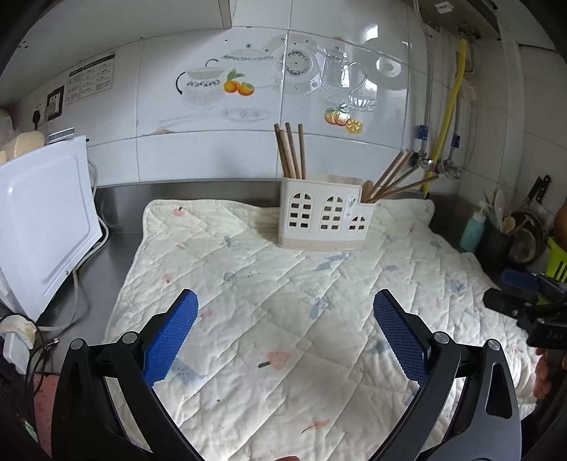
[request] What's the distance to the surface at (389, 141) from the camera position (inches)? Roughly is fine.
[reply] 19 in
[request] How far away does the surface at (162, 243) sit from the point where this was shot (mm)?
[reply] 402 mm
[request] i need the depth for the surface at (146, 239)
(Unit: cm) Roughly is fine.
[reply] 41 cm
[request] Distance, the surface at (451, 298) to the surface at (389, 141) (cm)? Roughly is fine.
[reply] 40 cm
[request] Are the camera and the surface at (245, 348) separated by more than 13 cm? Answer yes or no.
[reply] yes
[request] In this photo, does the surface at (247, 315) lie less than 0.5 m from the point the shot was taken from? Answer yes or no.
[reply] yes
